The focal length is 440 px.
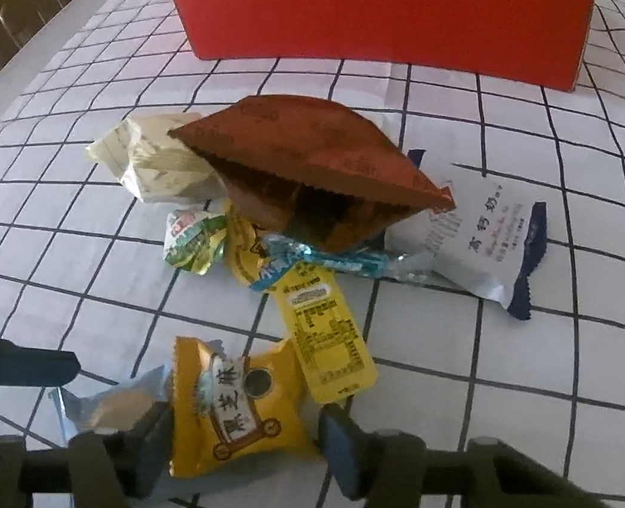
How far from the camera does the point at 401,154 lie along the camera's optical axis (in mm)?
135

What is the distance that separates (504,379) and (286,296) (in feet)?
0.308

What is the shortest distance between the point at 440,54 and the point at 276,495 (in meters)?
0.269

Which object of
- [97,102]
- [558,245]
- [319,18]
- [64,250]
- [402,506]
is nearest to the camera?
[402,506]

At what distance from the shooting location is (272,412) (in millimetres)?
135

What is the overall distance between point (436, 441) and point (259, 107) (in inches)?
5.13

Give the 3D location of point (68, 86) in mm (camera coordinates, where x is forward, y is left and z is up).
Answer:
(333, 207, 156)

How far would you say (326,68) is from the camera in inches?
11.30

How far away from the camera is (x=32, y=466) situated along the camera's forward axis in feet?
0.220

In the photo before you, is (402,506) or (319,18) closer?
(402,506)

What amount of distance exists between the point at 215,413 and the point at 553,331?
0.141m

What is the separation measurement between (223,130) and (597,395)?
173mm

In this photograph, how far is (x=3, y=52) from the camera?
1697mm

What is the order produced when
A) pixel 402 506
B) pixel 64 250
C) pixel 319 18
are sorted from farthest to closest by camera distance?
pixel 319 18 > pixel 64 250 > pixel 402 506

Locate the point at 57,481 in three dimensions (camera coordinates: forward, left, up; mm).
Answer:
(70, 50, -45)

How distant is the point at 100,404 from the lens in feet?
0.500

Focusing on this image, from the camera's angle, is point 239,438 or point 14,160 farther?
point 14,160

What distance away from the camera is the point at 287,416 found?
13.5 cm

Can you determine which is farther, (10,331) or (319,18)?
(319,18)

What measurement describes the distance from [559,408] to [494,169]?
0.413 feet

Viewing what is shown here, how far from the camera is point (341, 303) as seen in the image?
0.557 ft

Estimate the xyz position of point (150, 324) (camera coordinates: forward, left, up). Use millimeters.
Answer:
(191, 73, -31)

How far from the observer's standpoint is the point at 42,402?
0.174 meters
